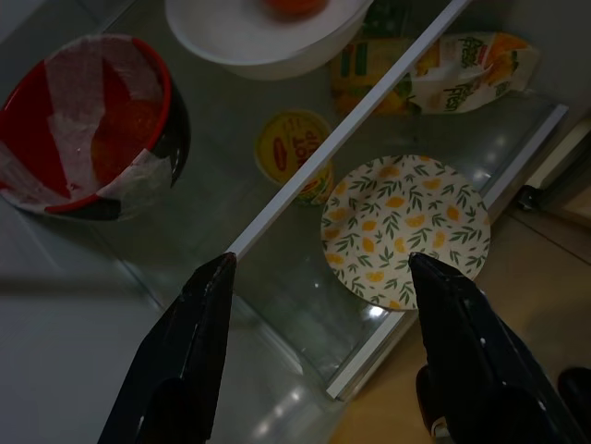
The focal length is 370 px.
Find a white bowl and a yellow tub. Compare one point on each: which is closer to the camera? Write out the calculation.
White bowl: at (263, 27), depth ≈ 22.9 cm
Yellow tub: at (295, 148), depth ≈ 31.9 cm
Comparison: 22.9 < 31.9
Closer: white bowl
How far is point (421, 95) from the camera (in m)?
0.319
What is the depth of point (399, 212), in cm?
31.7
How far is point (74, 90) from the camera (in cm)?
20.5
